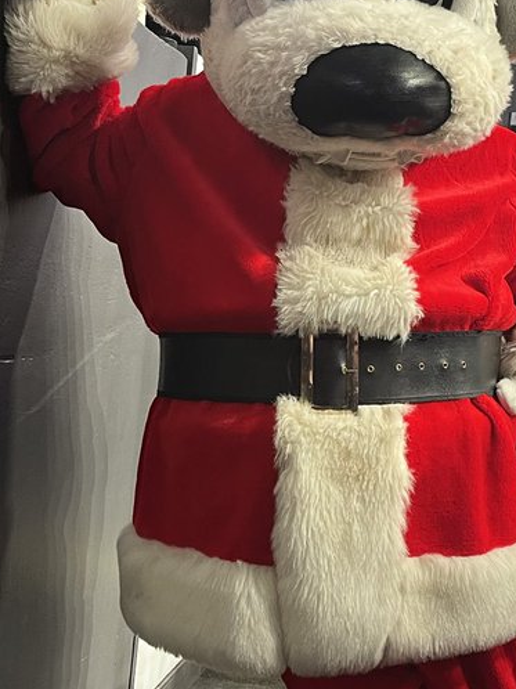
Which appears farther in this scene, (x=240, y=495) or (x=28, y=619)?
(x=28, y=619)

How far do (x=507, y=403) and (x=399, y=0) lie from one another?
53 cm

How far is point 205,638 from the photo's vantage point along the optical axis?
1449 mm

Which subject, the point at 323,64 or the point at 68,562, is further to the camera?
the point at 68,562

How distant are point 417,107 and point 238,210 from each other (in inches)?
10.5

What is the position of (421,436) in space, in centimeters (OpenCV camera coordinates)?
(20, 11, 147)

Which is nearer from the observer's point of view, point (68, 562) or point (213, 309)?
point (213, 309)

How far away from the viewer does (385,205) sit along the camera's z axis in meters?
1.48

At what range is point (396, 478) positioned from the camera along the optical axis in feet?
4.70

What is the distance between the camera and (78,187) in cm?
165

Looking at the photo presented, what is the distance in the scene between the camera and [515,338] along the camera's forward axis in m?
1.68

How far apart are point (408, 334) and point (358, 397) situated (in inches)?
3.9

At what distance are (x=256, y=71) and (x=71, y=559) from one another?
1.04m

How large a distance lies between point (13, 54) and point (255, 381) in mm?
544

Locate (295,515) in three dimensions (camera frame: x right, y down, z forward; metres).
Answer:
(0.04, 0.20, 1.41)

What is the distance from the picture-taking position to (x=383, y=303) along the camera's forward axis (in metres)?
1.44

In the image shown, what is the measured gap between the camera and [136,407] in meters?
2.55

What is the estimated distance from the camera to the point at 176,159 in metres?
1.53

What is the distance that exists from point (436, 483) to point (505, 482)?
12 centimetres

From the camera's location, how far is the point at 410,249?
4.91 ft

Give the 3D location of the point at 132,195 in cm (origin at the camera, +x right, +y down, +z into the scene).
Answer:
(-16, -19, 157)
